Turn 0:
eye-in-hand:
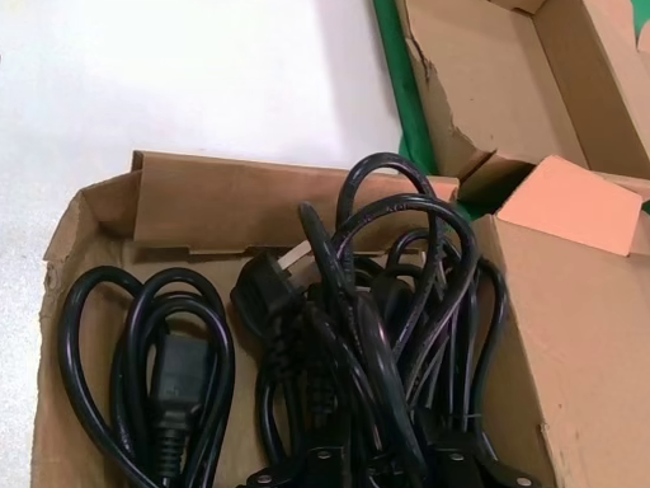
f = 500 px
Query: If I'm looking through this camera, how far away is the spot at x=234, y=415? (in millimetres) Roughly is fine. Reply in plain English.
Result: Seen from the camera, the spot at x=234, y=415 lies at a depth of 236 millimeters.
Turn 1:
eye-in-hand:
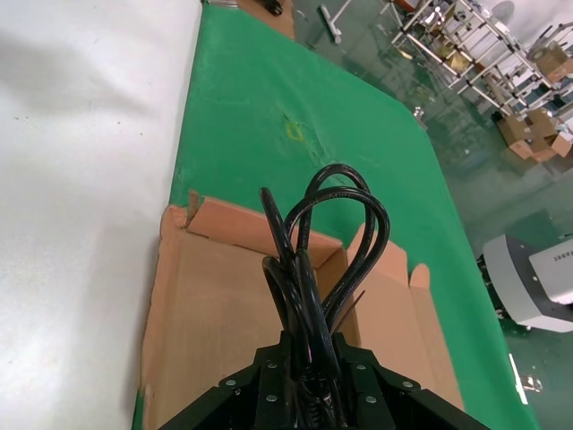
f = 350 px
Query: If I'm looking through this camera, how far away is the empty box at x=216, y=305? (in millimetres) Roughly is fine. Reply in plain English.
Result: The empty box at x=216, y=305 sits 344 millimeters from the camera.
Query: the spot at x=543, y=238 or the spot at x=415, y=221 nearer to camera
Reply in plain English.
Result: Of the spot at x=415, y=221 and the spot at x=543, y=238, the one nearer the lens is the spot at x=415, y=221.
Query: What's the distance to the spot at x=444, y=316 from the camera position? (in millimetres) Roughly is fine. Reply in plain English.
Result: In camera coordinates, the spot at x=444, y=316 has a depth of 544 millimeters.
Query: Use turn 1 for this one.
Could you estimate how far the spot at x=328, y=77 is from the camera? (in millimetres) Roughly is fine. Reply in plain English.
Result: The distance between the lens and the spot at x=328, y=77 is 734 millimeters.
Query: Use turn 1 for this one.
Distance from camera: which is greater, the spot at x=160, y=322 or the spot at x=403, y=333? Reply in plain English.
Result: Of the spot at x=160, y=322 and the spot at x=403, y=333, the one sitting further away is the spot at x=403, y=333.
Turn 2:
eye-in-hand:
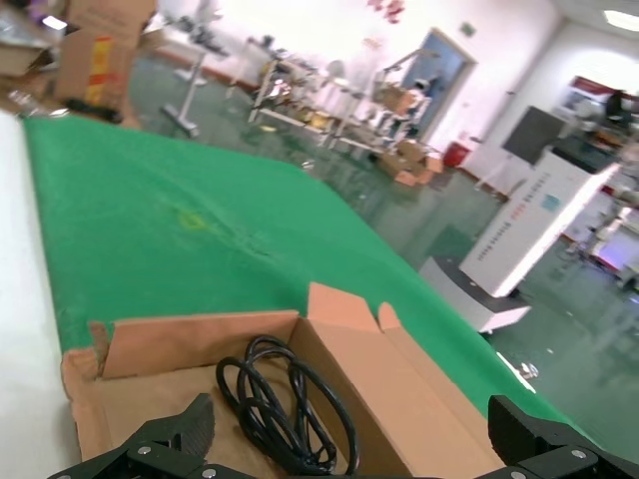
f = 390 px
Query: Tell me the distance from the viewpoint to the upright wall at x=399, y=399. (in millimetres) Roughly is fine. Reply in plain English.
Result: The depth of the upright wall at x=399, y=399 is 397 millimeters.
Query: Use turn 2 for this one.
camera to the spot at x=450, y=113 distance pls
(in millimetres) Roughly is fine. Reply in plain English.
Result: Seen from the camera, the spot at x=450, y=113 lies at a depth of 6142 millimeters.
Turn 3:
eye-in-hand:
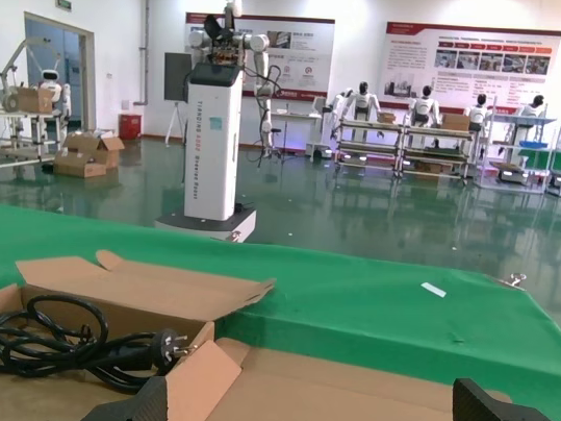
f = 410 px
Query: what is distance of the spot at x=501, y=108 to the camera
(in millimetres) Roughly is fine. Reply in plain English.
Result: Looking through the camera, the spot at x=501, y=108 is about 6036 millimeters away.
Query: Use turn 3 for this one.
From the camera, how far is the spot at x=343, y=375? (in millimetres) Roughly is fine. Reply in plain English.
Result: The camera is separated from the spot at x=343, y=375 by 445 millimeters.
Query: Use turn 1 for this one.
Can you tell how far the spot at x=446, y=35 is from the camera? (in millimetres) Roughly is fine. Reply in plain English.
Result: The camera depth at the spot at x=446, y=35 is 3959 millimeters.
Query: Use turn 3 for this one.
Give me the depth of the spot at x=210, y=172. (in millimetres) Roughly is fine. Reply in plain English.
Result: In camera coordinates, the spot at x=210, y=172 has a depth of 2577 millimeters.
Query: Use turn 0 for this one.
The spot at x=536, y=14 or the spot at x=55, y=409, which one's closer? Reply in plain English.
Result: In the comparison between the spot at x=55, y=409 and the spot at x=536, y=14, the closer to the camera is the spot at x=55, y=409.
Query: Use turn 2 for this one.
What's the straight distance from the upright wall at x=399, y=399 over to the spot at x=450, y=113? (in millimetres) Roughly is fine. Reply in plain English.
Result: Going straight from the upright wall at x=399, y=399 to the spot at x=450, y=113 covers 6452 millimeters.
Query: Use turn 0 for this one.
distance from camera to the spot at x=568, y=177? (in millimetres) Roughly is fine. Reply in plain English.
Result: Along the camera's viewing axis, the spot at x=568, y=177 is 313 millimeters out.
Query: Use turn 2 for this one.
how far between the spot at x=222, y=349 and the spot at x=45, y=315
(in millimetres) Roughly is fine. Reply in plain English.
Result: As the crow flies, the spot at x=222, y=349 to the spot at x=45, y=315 is 149 millimeters.
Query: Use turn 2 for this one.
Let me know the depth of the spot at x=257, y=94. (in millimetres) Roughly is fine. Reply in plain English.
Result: Looking through the camera, the spot at x=257, y=94 is about 4606 millimeters away.
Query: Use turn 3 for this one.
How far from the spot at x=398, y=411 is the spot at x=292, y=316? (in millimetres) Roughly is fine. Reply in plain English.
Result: The distance from the spot at x=292, y=316 to the spot at x=398, y=411 is 191 millimeters.
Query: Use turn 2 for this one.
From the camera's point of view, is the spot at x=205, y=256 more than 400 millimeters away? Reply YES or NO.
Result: YES
